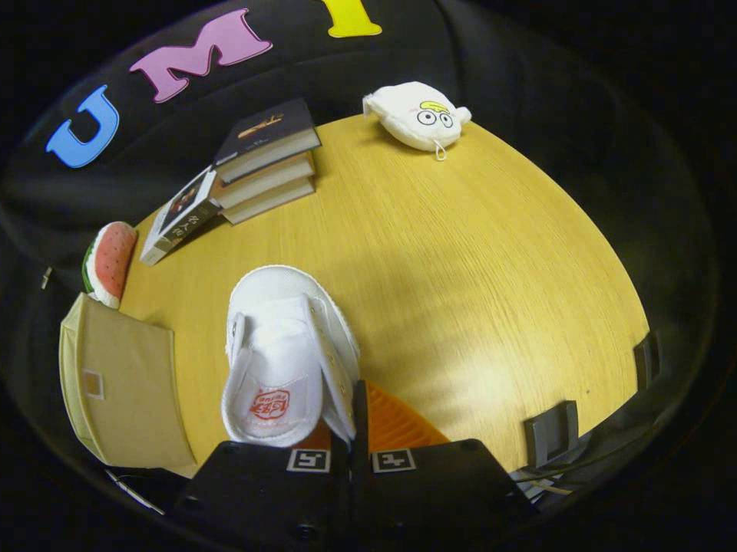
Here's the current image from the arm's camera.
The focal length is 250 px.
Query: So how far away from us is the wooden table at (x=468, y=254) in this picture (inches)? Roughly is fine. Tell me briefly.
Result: Maybe 11 inches.
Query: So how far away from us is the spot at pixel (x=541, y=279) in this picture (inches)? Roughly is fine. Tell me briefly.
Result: Maybe 9 inches.
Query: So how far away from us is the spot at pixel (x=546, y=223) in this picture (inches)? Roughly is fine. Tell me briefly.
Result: Maybe 10 inches.
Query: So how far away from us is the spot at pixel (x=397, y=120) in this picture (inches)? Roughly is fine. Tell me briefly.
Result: Maybe 13 inches.
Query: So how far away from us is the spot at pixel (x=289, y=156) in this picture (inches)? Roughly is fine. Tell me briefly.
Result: Maybe 12 inches.
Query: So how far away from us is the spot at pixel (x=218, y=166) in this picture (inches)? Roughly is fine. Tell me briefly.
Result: Maybe 12 inches.
